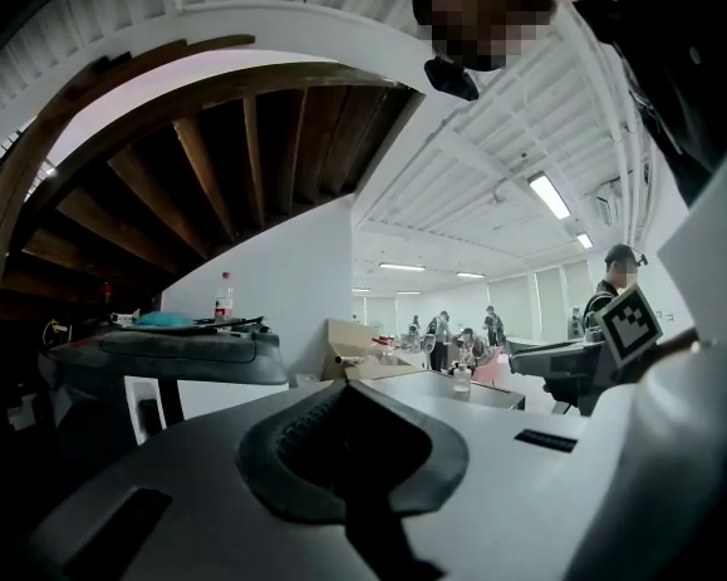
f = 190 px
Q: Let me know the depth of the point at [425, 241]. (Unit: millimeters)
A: around 3225 mm
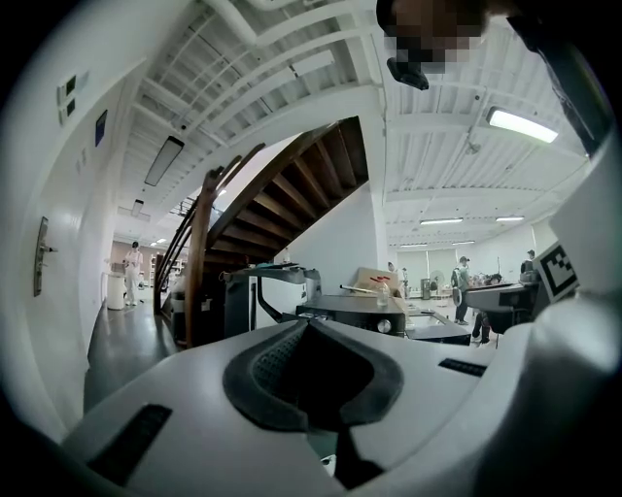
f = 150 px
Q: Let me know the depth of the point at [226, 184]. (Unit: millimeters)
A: around 1476 mm
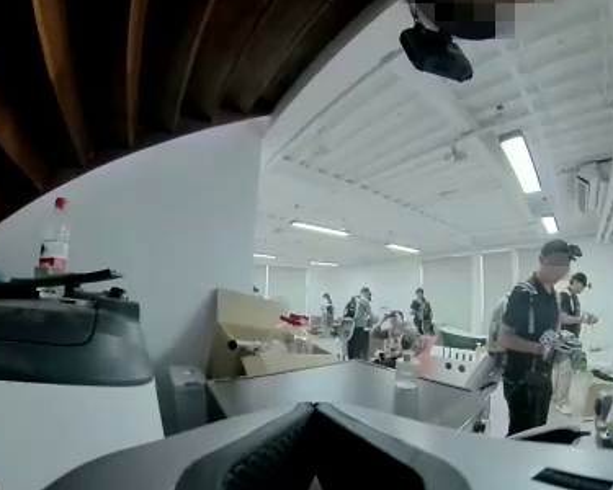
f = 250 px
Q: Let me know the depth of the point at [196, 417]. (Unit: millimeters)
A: around 939 mm
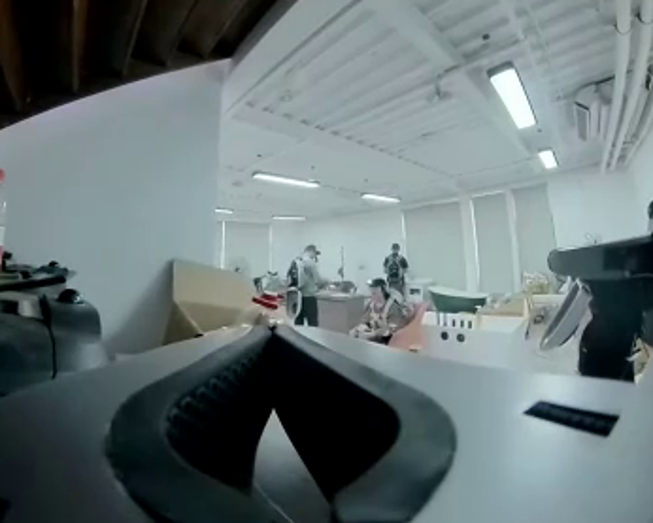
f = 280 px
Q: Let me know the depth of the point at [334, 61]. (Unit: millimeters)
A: around 1792 mm
